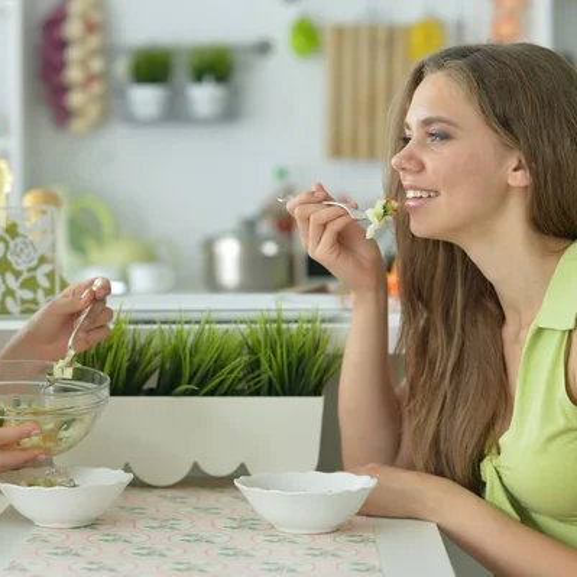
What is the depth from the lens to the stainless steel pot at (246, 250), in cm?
406.2
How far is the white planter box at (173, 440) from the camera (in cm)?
168.4
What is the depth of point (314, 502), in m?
1.402
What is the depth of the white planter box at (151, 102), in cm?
439.8
